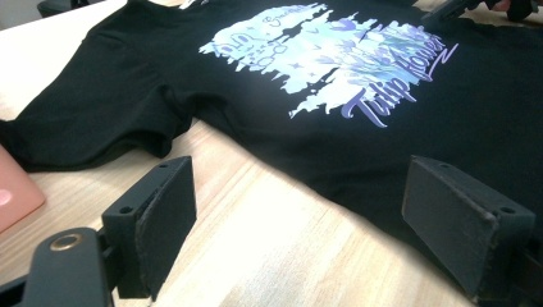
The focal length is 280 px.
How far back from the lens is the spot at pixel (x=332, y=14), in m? 0.365
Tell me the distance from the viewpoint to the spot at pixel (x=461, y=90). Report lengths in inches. 9.7
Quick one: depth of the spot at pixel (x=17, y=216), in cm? 15.4
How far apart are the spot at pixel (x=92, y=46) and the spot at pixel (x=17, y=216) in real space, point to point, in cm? 19.1
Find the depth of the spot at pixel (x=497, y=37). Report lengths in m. 0.312
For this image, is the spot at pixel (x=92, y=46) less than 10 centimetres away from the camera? No.
